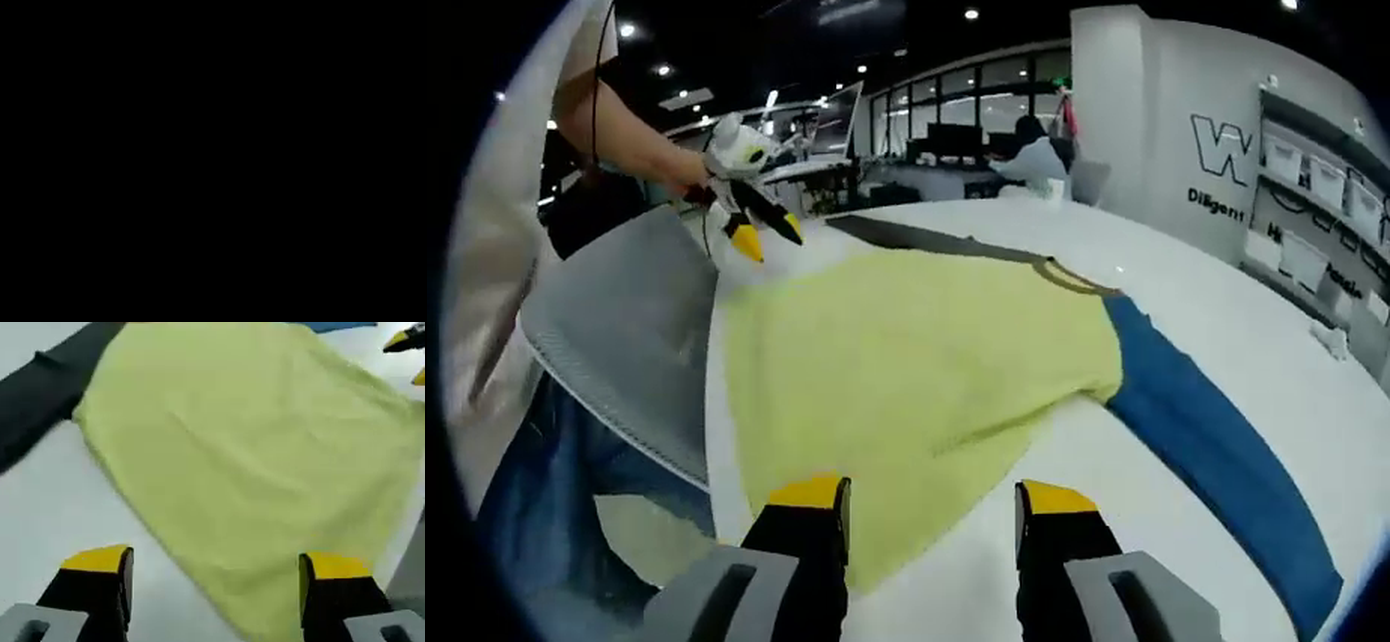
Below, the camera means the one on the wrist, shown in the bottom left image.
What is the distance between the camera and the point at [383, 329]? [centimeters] 47.6 cm.
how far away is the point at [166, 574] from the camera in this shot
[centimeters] 16.3 cm.
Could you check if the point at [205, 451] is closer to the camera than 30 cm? Yes.
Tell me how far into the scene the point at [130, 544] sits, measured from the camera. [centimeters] 17.0 cm.
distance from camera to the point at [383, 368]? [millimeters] 354 mm.
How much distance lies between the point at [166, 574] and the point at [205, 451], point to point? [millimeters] 101 mm.
